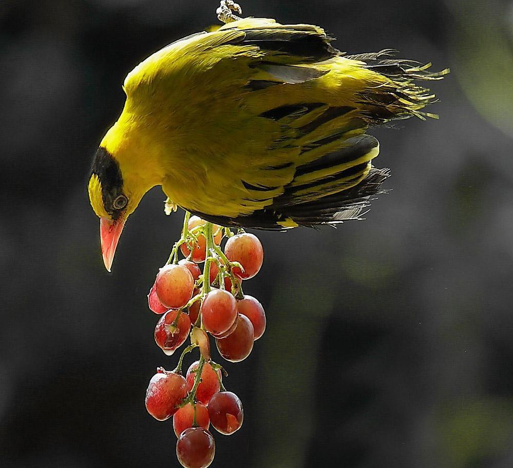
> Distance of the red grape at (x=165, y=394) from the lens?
47.1 cm
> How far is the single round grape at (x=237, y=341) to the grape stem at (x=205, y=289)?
3.2 cm
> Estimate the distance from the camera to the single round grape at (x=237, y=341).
47.6 cm
